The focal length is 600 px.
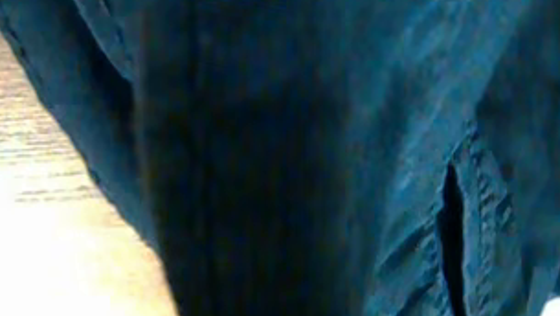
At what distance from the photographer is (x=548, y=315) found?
298 millimetres

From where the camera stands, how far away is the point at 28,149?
0.793 ft

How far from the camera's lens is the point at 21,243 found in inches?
10.40

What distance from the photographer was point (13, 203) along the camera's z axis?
0.254m

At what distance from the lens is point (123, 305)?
0.284 m

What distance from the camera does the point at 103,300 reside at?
282 millimetres

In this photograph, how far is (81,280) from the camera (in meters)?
0.275

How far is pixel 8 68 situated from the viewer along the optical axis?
0.224 meters

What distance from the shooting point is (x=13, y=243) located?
26.4cm
